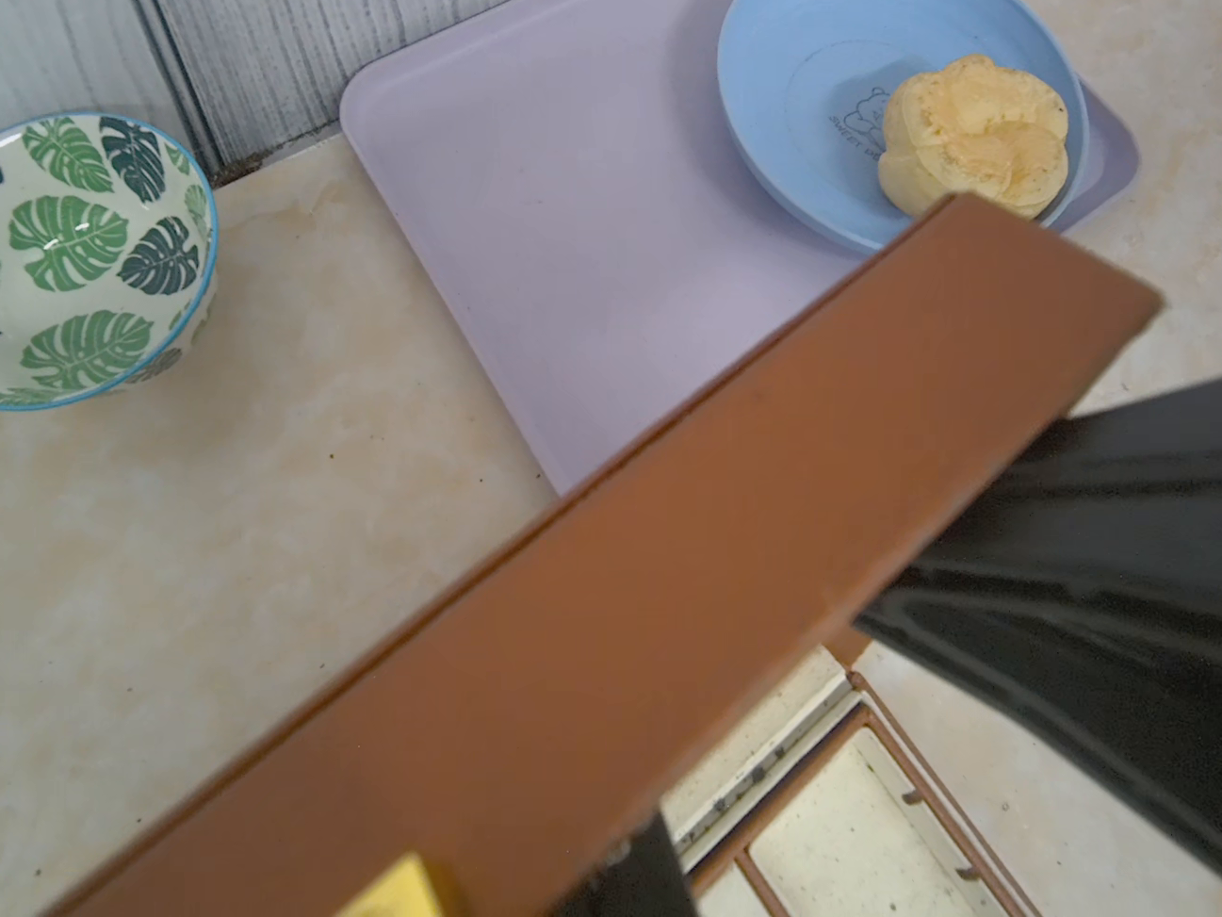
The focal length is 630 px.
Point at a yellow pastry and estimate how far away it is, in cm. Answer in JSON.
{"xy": [976, 122], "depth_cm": 31.7}
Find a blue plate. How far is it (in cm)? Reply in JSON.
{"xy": [851, 15], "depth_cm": 37.6}
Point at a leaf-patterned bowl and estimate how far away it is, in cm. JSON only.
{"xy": [47, 274], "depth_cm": 28.4}
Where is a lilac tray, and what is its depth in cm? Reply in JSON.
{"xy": [618, 263], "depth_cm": 31.9}
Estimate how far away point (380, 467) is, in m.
0.280
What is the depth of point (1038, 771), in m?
0.259
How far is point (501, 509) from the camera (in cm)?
27.7
